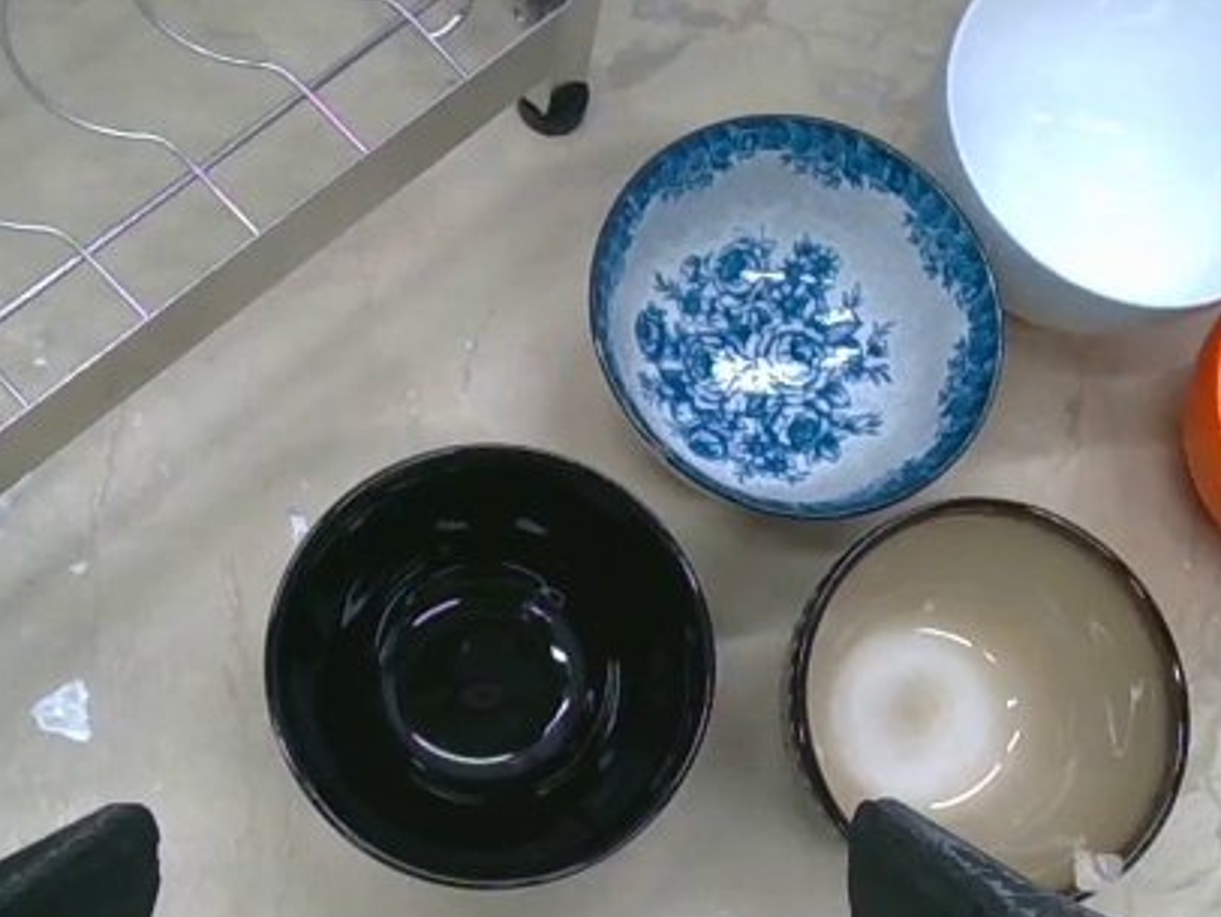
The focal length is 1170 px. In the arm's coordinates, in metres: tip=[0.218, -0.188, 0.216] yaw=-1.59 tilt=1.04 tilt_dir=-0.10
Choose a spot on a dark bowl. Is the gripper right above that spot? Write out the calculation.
Dark bowl: at (485, 659)
Where the gripper would land: (444, 850)
Gap right in the image: about 0.012 m
Gap up in the image: about 0.055 m
Image right, in the arm's axes = (cos(yaw), sin(yaw)) = (cos(-1.59), sin(-1.59)) = (-0.019, -1.000)
Image up, in the arm's axes = (-sin(yaw), cos(yaw)) = (1.000, -0.019)
Move = gap right * image right + gap up * image up = 0.012 * (-0.019, -1.000) + 0.055 * (1.000, -0.019) = (0.055, -0.013) m
New position = tip + move = (0.218, -0.188) + (0.055, -0.013) = (0.273, -0.201) m
Length of the move = sqrt(0.055^2 + (-0.013)^2) = 0.057 m
Lined up (within 0.02 m)? 0.057 >= 0.02, so no
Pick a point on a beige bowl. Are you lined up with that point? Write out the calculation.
Beige bowl: at (987, 680)
Where the gripper would land: (444, 850)
Gap right in the image: about 0.170 m
Gap up in the image: about 0.053 m
Image right, in the arm's axes = (cos(yaw), sin(yaw)) = (cos(-1.59), sin(-1.59)) = (-0.019, -1.000)
Image up, in the arm's axes = (-sin(yaw), cos(yaw)) = (1.000, -0.019)
Move = gap right * image right + gap up * image up = 0.170 * (-0.019, -1.000) + 0.053 * (1.000, -0.019) = (0.050, -0.171) m
New position = tip + move = (0.218, -0.188) + (0.050, -0.171) = (0.268, -0.359) m
Length of the move = sqrt(0.050^2 + (-0.171)^2) = 0.178 m
Lined up (within 0.02 m)? 0.178 >= 0.02, so no
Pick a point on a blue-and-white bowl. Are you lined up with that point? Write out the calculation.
Blue-and-white bowl: at (795, 299)
Where the gripper would land: (444, 850)
Gap right in the image: about 0.108 m
Gap up in the image: about 0.173 m
Image right, in the arm's axes = (cos(yaw), sin(yaw)) = (cos(-1.59), sin(-1.59)) = (-0.019, -1.000)
Image up, in the arm's axes = (-sin(yaw), cos(yaw)) = (1.000, -0.019)
Move = gap right * image right + gap up * image up = 0.108 * (-0.019, -1.000) + 0.173 * (1.000, -0.019) = (0.171, -0.111) m
New position = tip + move = (0.218, -0.188) + (0.171, -0.111) = (0.389, -0.299) m
Length of the move = sqrt(0.171^2 + (-0.111)^2) = 0.204 m
Lined up (within 0.02 m)? 0.204 >= 0.02, so no
